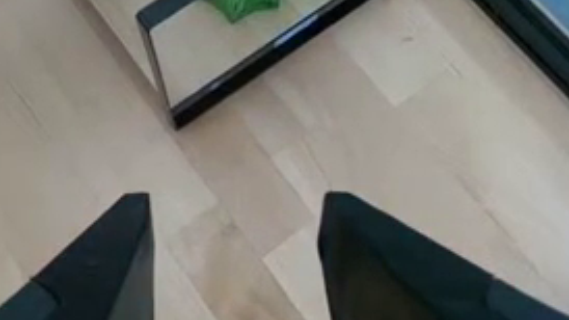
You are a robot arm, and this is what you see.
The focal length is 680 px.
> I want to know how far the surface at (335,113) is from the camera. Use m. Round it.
0.49 m
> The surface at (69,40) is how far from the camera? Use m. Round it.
0.49 m
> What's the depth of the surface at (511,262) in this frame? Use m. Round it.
0.47 m
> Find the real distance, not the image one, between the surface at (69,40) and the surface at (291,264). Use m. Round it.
0.23 m
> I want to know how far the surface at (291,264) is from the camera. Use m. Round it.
0.46 m
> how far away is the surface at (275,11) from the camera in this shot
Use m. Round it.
0.46 m
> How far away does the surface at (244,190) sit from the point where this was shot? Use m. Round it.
0.47 m
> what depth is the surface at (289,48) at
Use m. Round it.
0.49 m
